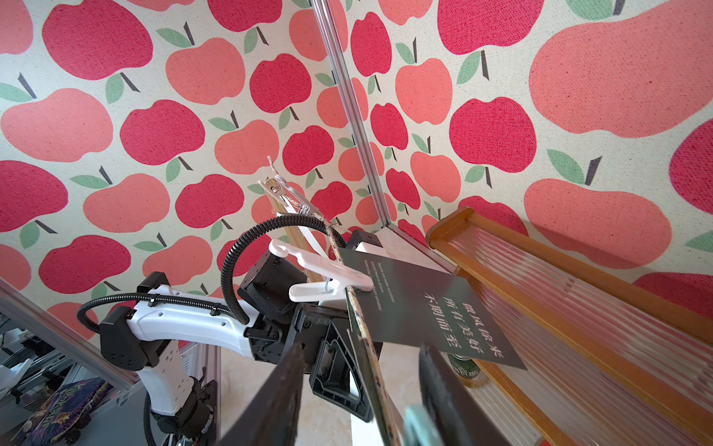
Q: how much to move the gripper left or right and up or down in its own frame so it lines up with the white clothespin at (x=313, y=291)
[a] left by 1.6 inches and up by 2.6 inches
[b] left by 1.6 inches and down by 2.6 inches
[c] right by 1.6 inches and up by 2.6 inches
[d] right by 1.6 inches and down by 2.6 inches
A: b
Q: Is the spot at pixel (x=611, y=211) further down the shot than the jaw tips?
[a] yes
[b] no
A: b
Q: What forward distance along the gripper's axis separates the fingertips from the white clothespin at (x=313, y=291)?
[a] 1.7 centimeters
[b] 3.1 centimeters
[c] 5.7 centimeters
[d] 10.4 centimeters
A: d
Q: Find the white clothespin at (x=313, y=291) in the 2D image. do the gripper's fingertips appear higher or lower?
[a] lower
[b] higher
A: a
